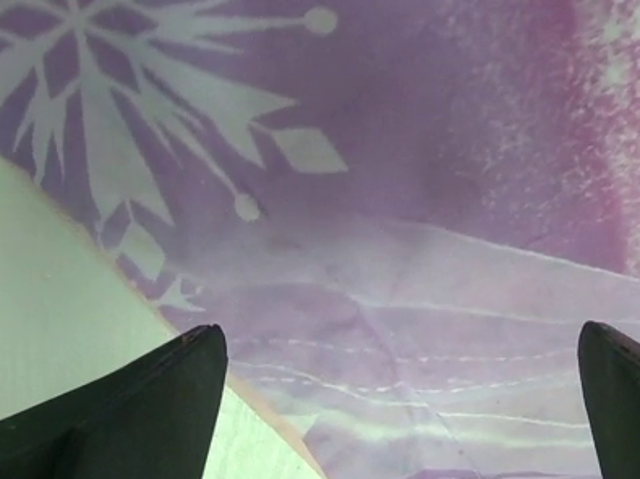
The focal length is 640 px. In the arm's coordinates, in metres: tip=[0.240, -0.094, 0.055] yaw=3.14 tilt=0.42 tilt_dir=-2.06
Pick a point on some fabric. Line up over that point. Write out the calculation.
Fabric: at (396, 125)
Spot straight below the gripper: (373, 257)
Error right in the picture ≈ 0.007 m
Error up in the picture ≈ 0.039 m
Picture right, in the arm's axes = (cos(yaw), sin(yaw)) = (cos(3.14), sin(3.14)) = (-1.000, 0.002)
Picture up, in the arm's axes = (-sin(yaw), cos(yaw)) = (-0.002, -1.000)
Move = error right × picture right + error up × picture up = 0.007 × (-1.000, 0.002) + 0.039 × (-0.002, -1.000) = (-0.007, -0.039) m
Goal = tip + move = (0.240, -0.094) + (-0.007, -0.039) = (0.233, -0.133) m
Length of the move = √((-0.007)² + (-0.039)²) = 0.040 m
Lined up before moving (within 0.02 m)? 0.040 ≥ 0.02, so no
